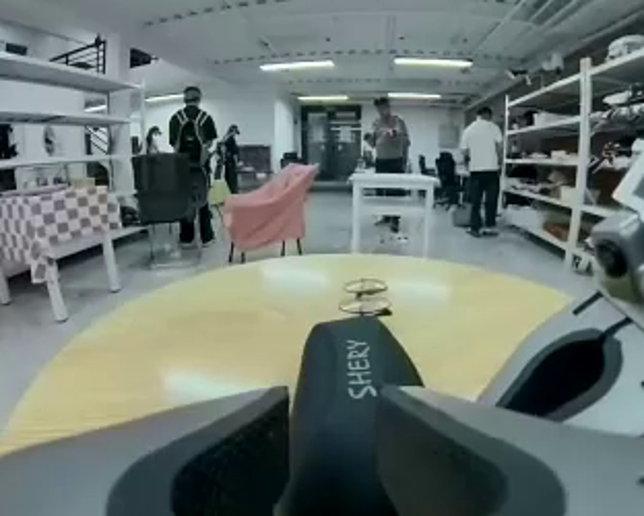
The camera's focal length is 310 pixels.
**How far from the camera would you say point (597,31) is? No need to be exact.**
2.3 m

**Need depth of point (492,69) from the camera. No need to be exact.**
4.4 m

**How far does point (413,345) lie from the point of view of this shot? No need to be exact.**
0.3 m

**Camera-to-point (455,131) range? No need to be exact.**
5.1 m

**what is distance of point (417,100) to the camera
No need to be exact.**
5.0 m

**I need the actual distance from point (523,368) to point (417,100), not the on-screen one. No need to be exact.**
5.9 m

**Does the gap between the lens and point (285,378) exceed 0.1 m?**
yes

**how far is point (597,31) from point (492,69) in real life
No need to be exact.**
2.3 m

